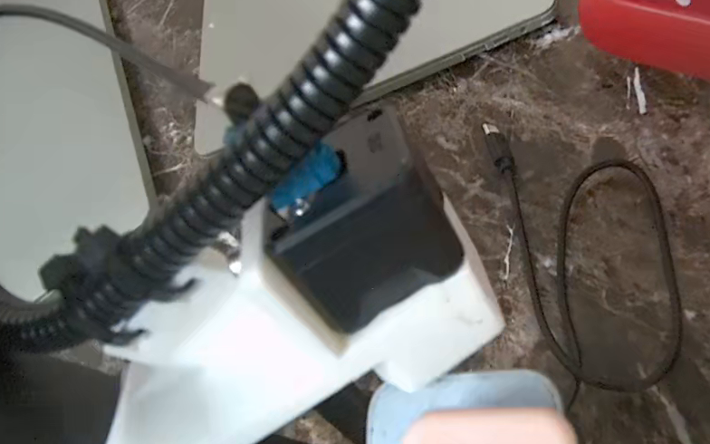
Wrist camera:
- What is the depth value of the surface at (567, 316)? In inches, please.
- 9.0 in
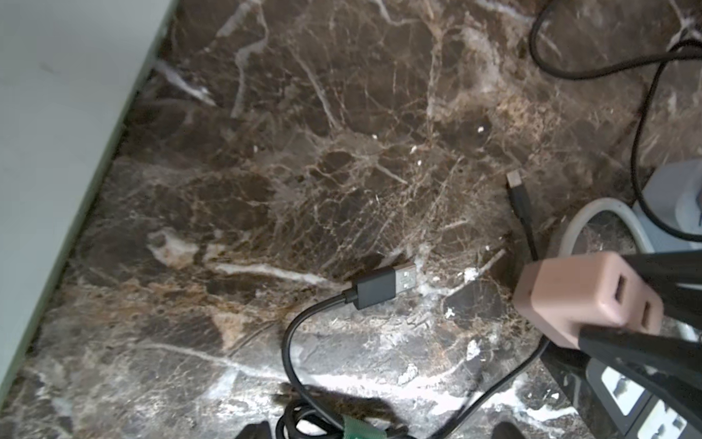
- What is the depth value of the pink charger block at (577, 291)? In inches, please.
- 5.2 in
